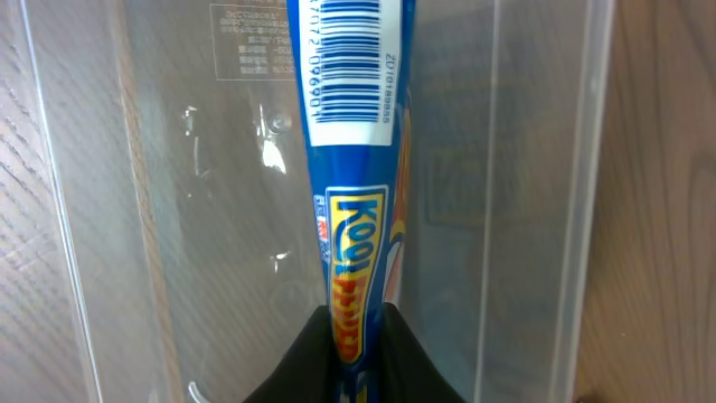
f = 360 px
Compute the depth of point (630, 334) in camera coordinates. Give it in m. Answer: approximately 0.272 m
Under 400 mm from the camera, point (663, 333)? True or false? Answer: true
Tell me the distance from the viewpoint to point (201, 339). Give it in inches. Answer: approximately 6.6 in
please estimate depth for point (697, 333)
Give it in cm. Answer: approximately 29.7 cm
